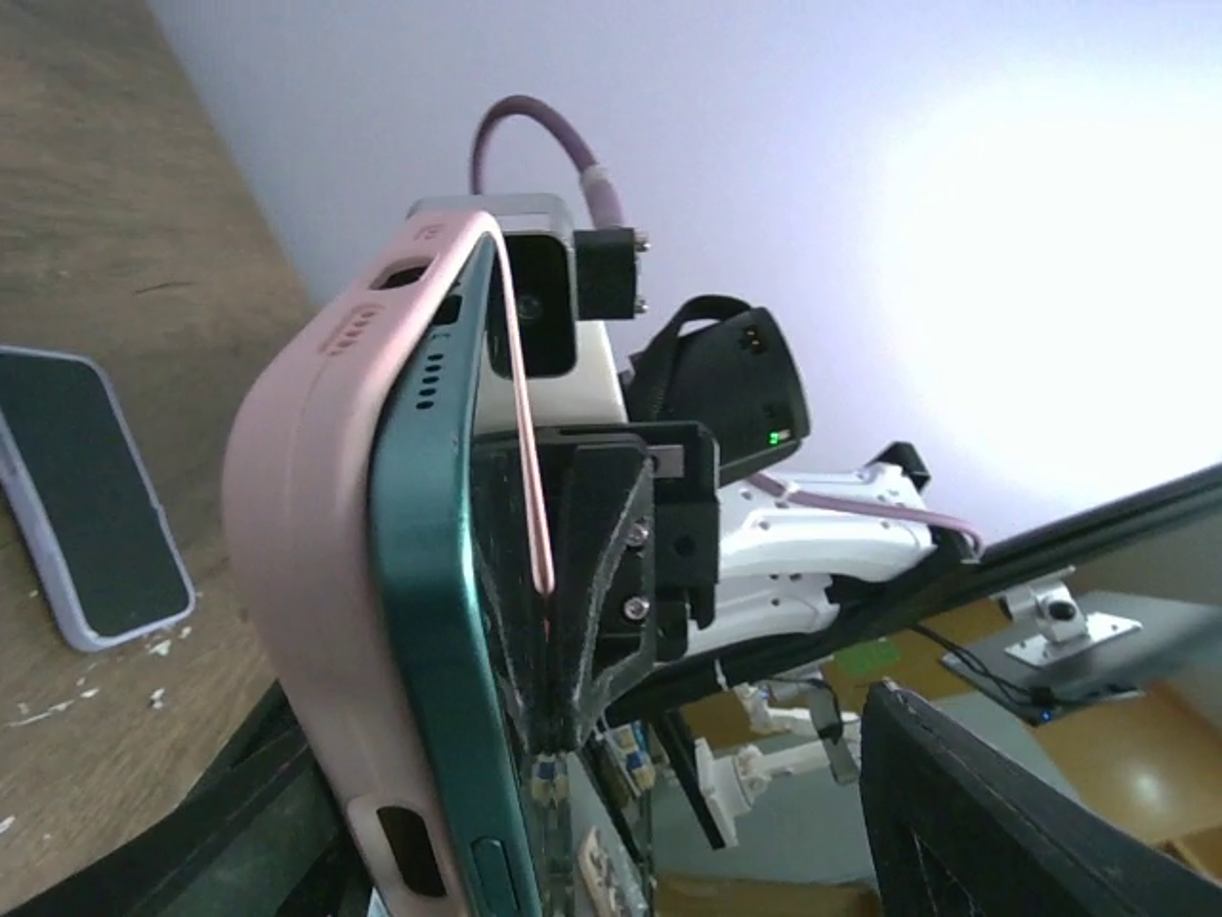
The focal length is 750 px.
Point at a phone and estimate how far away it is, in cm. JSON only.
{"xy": [90, 516], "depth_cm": 36.4}
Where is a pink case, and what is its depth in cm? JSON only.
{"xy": [294, 488], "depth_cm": 6.1}
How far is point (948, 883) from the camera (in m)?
0.077
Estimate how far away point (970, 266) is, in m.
0.742
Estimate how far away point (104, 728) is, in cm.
34.0
